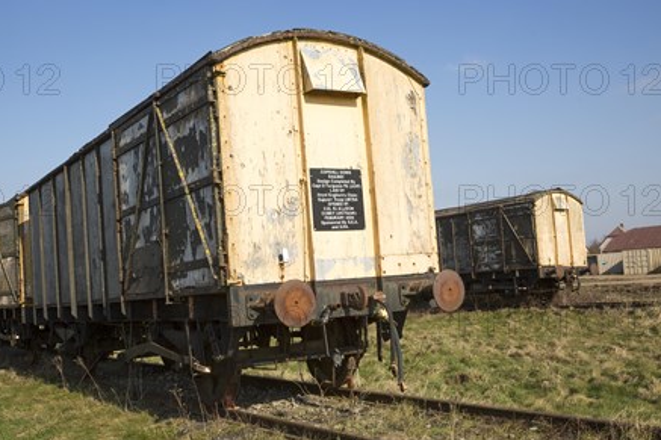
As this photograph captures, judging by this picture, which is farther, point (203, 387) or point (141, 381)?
point (141, 381)

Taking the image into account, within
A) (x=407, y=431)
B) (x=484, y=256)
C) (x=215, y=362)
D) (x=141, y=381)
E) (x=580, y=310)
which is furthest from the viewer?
(x=484, y=256)

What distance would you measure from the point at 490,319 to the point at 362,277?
14569 millimetres

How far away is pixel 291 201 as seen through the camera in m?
7.60

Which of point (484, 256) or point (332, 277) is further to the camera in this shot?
point (484, 256)

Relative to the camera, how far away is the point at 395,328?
25.5ft

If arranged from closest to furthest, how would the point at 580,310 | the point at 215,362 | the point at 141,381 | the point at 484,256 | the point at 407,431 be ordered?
the point at 407,431, the point at 215,362, the point at 141,381, the point at 580,310, the point at 484,256

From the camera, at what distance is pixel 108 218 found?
403 inches

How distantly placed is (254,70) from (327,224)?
6.38 feet

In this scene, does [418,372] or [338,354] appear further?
[418,372]

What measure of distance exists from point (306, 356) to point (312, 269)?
1.19m

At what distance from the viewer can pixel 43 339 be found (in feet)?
51.7

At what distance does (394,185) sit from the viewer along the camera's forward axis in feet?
27.7

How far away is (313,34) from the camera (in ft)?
26.3

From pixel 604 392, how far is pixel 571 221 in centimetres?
1508

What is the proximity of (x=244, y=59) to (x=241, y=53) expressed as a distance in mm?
75

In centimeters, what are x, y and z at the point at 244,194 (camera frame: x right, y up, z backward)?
(-95, 28, -731)

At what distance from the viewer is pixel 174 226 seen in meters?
8.21

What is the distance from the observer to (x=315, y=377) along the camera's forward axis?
955 centimetres

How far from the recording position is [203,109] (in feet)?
24.4

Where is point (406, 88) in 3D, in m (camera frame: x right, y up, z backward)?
(0.98, 1.71, -8.79)

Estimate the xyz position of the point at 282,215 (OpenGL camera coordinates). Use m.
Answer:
(-0.54, 0.05, -7.48)

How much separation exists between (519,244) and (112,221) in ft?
55.6
